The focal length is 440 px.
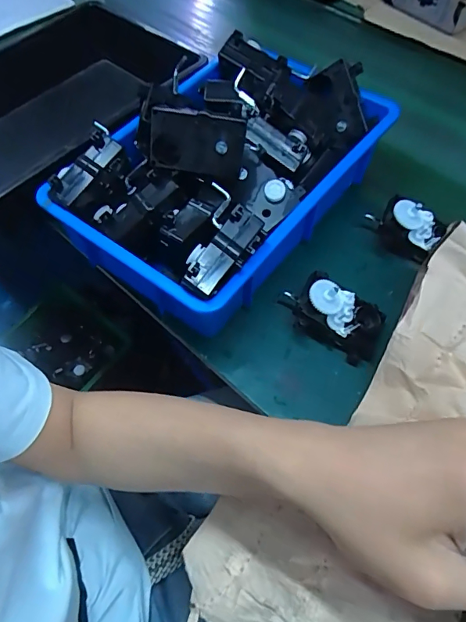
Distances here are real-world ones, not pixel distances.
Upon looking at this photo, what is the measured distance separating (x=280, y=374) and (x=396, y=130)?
48.7 centimetres

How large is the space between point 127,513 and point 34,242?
93.2cm

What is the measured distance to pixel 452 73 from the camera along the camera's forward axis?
0.847 metres

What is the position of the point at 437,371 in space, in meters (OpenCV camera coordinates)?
(0.201, 0.060, 0.443)

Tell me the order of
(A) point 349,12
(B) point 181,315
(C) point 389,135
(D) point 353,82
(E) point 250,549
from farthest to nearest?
(A) point 349,12 > (C) point 389,135 > (D) point 353,82 > (B) point 181,315 > (E) point 250,549

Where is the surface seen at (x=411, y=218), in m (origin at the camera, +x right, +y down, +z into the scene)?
(0.224, -0.115, 0.573)

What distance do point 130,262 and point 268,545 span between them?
311 mm

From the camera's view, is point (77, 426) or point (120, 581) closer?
point (77, 426)

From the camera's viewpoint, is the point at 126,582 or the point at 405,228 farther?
the point at 405,228

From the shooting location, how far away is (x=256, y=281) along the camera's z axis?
0.509 meters

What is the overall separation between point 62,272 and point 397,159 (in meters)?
0.866

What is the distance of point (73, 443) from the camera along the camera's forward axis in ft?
1.167

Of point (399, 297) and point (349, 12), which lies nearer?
point (399, 297)

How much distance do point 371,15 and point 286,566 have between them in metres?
1.073

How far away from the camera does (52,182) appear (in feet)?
1.697

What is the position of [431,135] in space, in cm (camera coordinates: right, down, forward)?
(32.3, -28.5, 75.3)

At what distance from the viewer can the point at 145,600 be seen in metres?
0.426

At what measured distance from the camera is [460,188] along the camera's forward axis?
685mm

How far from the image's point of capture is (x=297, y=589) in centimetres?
28.1

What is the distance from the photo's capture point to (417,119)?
0.775m

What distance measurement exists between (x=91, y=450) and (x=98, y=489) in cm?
15.5

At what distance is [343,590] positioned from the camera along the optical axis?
0.270m

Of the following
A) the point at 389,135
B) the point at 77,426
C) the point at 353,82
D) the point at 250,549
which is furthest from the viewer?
the point at 389,135
